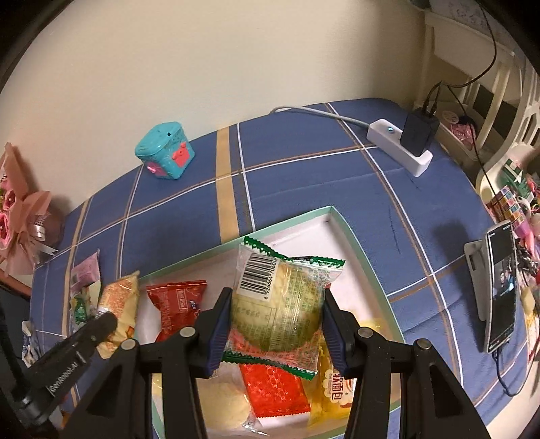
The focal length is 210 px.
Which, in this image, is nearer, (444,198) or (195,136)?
(444,198)

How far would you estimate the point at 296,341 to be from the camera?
0.325ft

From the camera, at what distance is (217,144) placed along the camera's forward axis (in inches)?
14.26

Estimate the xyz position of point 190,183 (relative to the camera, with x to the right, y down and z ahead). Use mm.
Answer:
(-140, -91, 324)

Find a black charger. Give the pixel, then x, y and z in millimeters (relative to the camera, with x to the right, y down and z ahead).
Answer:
(405, 142), at (200, -145, 245)

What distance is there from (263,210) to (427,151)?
28.2 cm

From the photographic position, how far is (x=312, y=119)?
0.351 meters

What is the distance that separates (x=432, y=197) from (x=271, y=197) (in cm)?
24.5

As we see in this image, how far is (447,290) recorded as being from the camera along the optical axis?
0.603 ft

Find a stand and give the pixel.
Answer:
[476, 277]

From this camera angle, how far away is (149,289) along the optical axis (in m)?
0.203

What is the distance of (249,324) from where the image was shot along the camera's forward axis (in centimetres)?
10.1

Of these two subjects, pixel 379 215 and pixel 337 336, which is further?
pixel 379 215

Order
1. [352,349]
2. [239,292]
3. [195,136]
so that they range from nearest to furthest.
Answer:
1. [352,349]
2. [239,292]
3. [195,136]

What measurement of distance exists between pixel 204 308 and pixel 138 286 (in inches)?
3.23

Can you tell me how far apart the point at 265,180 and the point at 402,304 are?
244 mm

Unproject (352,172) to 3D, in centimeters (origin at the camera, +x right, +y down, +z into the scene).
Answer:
(11.6, -9.6, 28.0)

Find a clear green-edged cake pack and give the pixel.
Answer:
(287, 300)

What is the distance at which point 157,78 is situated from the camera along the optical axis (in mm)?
253

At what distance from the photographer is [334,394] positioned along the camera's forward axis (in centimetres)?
12.8
